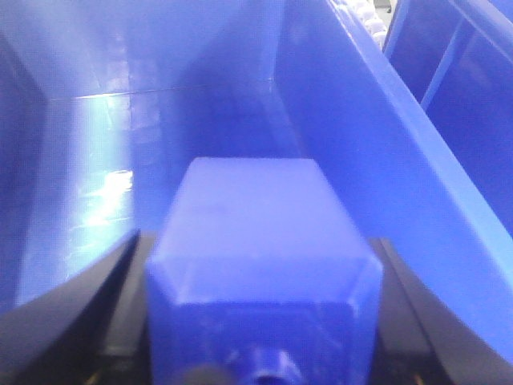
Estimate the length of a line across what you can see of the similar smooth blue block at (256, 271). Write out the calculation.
True span ~ 4.3 cm
Edges: (147, 271), (382, 271)
Span in pixels = 382 - 147 = 235 px
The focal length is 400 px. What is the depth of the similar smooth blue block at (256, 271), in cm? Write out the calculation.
Distance from the camera = focal length * true span / span in pixels = 400 * 4.3 / 235 = 7.3 cm
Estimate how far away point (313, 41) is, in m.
0.39
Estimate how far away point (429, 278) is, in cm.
25.3
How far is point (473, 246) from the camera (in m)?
0.21
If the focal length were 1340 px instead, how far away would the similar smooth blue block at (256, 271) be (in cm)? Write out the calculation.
Distance from the camera = focal length * true span / span in pixels = 1340 * 4.3 / 235 = 24.5 cm
